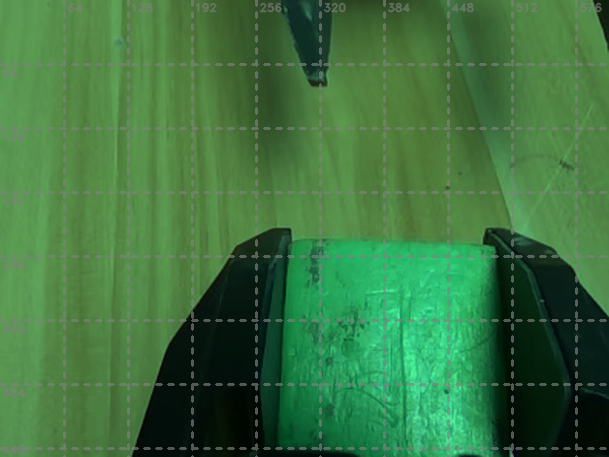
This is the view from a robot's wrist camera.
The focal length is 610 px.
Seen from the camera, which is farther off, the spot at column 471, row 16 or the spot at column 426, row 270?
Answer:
The spot at column 471, row 16.
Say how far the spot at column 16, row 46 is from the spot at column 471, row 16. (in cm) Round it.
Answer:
About 20 cm.
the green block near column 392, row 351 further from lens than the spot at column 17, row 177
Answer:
No.
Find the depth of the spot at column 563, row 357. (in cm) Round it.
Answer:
About 8 cm.
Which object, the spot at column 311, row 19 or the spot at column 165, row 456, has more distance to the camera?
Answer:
The spot at column 311, row 19.
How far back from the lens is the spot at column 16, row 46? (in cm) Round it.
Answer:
About 28 cm.
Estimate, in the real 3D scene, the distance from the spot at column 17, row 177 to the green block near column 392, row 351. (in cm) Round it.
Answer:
About 19 cm.
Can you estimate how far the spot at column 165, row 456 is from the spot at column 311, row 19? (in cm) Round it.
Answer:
About 11 cm.
